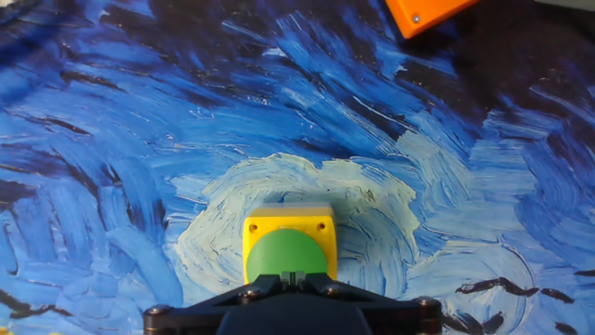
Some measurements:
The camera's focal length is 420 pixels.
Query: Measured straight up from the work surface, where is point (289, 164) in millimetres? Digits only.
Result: 0
